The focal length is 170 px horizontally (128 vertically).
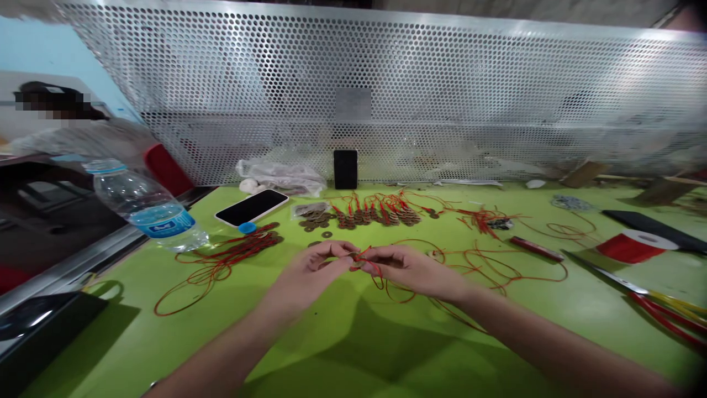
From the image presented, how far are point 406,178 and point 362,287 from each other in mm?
523

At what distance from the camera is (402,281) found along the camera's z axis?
0.185m

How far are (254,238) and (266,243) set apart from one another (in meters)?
0.033

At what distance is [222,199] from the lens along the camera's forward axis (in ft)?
1.598

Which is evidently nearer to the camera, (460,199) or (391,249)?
(391,249)

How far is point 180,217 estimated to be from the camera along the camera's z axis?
0.971 feet

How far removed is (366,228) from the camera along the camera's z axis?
0.405 metres

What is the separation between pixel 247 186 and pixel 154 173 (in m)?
1.328

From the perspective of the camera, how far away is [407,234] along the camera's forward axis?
1.269 ft

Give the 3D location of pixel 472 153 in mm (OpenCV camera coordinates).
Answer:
(596, -301, 888)

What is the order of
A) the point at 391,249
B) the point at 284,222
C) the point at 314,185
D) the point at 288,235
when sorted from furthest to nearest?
the point at 314,185 > the point at 284,222 > the point at 288,235 > the point at 391,249

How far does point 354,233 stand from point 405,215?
15.4cm

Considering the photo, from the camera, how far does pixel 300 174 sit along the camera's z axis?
0.539 meters

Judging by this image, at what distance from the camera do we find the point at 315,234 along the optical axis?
38.3 cm

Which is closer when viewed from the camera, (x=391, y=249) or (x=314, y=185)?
(x=391, y=249)

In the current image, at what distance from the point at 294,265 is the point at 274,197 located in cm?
44.4

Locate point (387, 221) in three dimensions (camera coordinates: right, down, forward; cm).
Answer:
(7.6, 7.5, 42.8)

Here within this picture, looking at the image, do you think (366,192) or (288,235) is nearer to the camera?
(288,235)

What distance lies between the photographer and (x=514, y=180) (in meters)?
0.695

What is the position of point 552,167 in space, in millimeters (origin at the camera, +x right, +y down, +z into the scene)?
(916, -190, 812)

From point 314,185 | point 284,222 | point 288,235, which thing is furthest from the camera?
point 314,185

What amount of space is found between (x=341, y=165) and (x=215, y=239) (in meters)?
0.394

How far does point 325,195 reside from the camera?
1.764ft
